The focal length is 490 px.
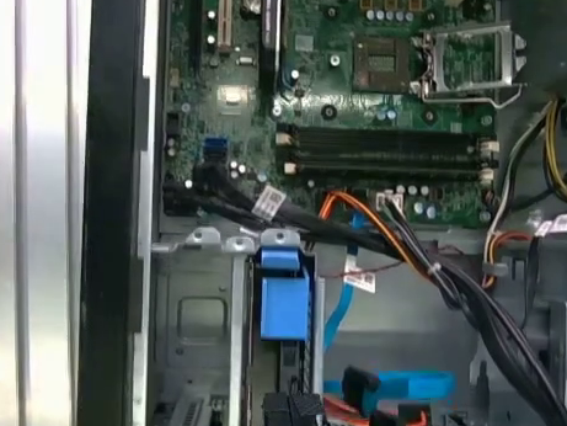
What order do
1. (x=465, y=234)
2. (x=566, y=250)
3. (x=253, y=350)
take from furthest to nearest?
(x=465, y=234)
(x=566, y=250)
(x=253, y=350)

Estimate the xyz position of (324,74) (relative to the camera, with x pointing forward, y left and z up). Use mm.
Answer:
(364, -29, 102)

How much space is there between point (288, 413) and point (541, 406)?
0.17 metres

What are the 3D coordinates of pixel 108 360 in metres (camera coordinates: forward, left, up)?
(0.191, 0.070, -0.059)

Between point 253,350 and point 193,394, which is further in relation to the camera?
point 193,394

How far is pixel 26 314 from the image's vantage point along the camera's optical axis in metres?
0.36

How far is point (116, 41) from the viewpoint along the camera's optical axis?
0.20 m

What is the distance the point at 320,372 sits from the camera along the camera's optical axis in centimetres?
22.6

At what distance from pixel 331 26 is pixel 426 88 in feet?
0.27

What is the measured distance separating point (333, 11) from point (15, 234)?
292 mm

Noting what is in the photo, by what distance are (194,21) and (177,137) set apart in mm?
85

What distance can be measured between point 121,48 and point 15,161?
0.712 ft

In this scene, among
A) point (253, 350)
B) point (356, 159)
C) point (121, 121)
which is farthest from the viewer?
point (356, 159)

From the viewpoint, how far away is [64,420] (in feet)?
1.17

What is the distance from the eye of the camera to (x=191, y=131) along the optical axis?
1.159 ft

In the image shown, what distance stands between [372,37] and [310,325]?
23.6 cm

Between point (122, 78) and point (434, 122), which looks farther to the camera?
point (434, 122)

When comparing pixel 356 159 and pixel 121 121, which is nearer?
pixel 121 121

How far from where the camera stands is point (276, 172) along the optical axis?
1.169 ft

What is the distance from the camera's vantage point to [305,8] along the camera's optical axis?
0.37 m

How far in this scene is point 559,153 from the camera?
1.260ft

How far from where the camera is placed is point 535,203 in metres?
0.38

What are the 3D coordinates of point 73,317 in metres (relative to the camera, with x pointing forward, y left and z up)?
(0.361, 0.160, -0.079)
